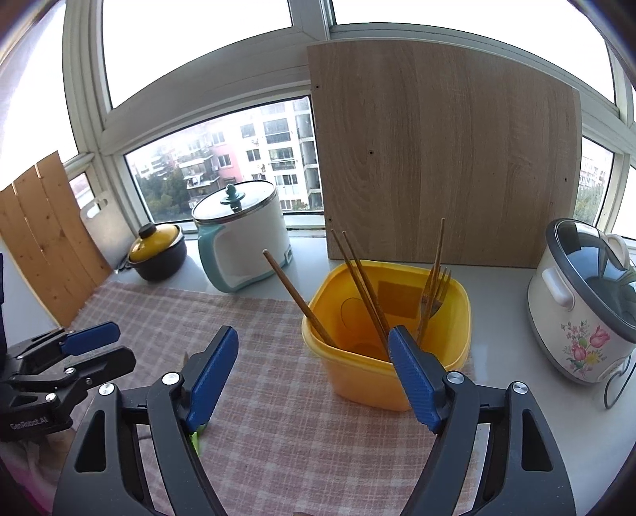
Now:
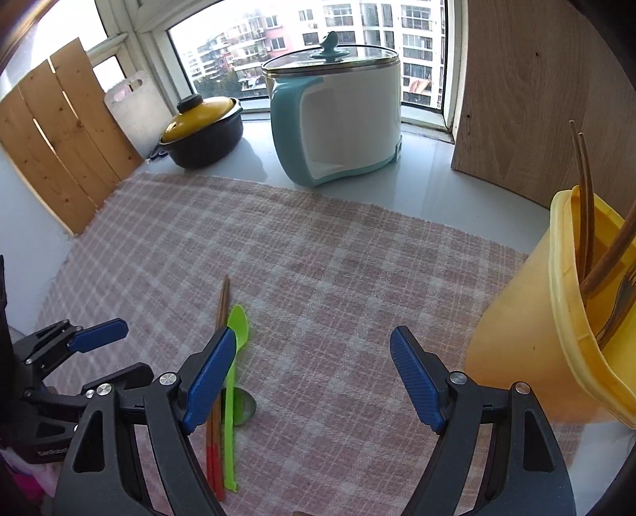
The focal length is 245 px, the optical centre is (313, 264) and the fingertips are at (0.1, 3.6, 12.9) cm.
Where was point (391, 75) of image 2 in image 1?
[272, 207]
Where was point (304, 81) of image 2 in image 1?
[215, 229]
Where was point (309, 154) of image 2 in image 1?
[225, 273]
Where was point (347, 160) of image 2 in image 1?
[251, 272]
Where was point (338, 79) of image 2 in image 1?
[234, 224]
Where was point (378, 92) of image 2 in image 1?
[263, 224]
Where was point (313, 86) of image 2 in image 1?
[220, 231]
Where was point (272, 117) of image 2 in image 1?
[200, 250]
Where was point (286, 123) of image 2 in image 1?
[207, 256]
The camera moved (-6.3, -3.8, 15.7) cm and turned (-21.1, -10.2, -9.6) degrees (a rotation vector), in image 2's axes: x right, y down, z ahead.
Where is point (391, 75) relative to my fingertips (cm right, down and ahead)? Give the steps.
In image 1: (272, 207)
Lens distortion: too large to triangulate
Estimated depth ≈ 19.4 cm
Right of the camera ≈ 8.3 cm
Down from the camera ≈ -20.3 cm
Offset = (right, down, depth) - fingertips = (8.3, -20.3, 19.4) - (0.1, 3.6, 12.9) = (8.2, -23.9, 6.5) cm
Would the fingertips close on that exact spot? no
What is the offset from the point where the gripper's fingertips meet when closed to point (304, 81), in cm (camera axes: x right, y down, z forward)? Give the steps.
In image 1: (215, 229)
Lens distortion: too large to triangulate
Estimated depth ≈ 17.9 cm
Right of the camera ≈ -0.9 cm
Down from the camera ≈ -16.8 cm
Offset = (right, down, depth) - fingertips = (-0.9, -16.8, 17.9) - (0.1, 3.6, 12.9) = (-1.0, -20.4, 5.0) cm
Would the fingertips close on that exact spot? no
